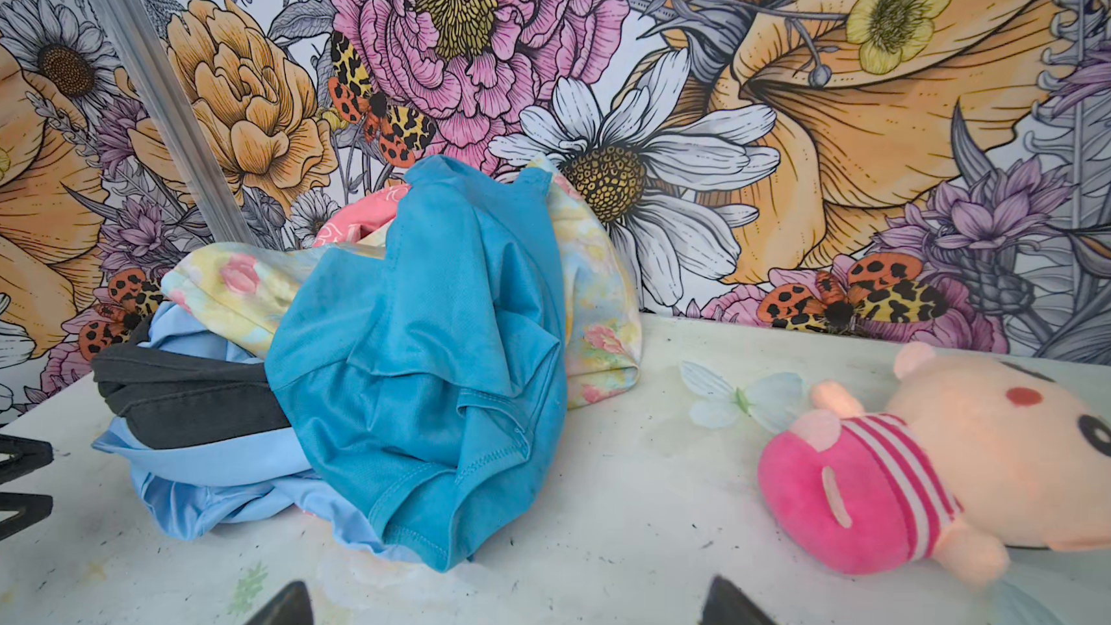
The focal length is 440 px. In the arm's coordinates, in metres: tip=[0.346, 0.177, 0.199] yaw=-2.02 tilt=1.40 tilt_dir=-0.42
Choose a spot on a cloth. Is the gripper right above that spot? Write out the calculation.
Cloth: pixel (218, 489)
Where the gripper would land: below the picture
Gap right in the picture ≈ -0.237 m
Gap up in the picture ≈ 0.162 m
Picture right, in the arm's axes = (cos(yaw), sin(yaw)) = (cos(-2.02), sin(-2.02)) = (-0.434, -0.901)
Picture up, in the arm's axes = (-sin(yaw), cos(yaw)) = (0.901, -0.434)
Move = gap right × picture right + gap up × picture up = -0.237 × (-0.434, -0.901) + 0.162 × (0.901, -0.434) = (0.249, 0.143) m
Target = tip + move = (0.346, 0.177) + (0.249, 0.143) = (0.595, 0.320) m
Distance to move = √(0.249² + 0.143²) = 0.287 m
Lined up (within 0.02 m)? 0.287 ≥ 0.02, so no
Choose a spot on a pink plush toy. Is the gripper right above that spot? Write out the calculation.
Pink plush toy: pixel (943, 470)
Where the gripper would land: below the picture
Gap right in the picture ≈ 0.231 m
Gap up in the picture ≈ 0.113 m
Picture right, in the arm's axes = (cos(yaw), sin(yaw)) = (cos(-2.02), sin(-2.02)) = (-0.434, -0.901)
Picture up, in the arm's axes = (-sin(yaw), cos(yaw)) = (0.901, -0.434)
Move = gap right × picture right + gap up × picture up = 0.231 × (-0.434, -0.901) + 0.113 × (0.901, -0.434) = (0.002, -0.257) m
Target = tip + move = (0.346, 0.177) + (0.002, -0.257) = (0.348, -0.080) m
Distance to move = √(0.002² + (-0.257)²) = 0.257 m
Lined up (within 0.02 m)? 0.257 ≥ 0.02, so no
